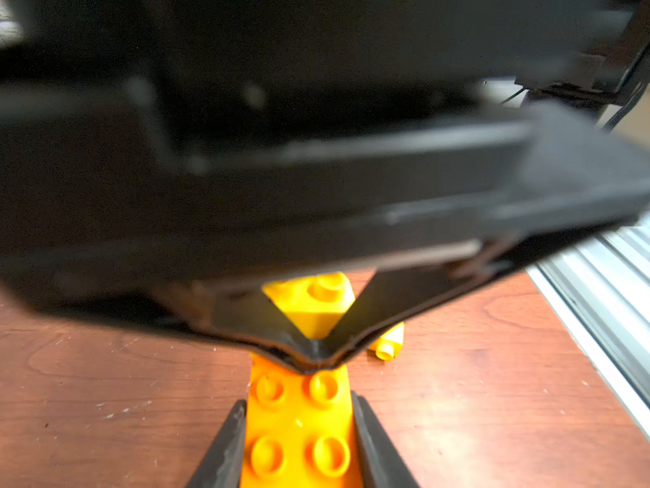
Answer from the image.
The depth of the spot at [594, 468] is 132 millimeters.
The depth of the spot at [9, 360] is 145 millimeters.
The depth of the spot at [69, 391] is 136 millimeters.
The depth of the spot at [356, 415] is 83 millimeters.
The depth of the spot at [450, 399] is 147 millimeters.
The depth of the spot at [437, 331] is 173 millimeters.
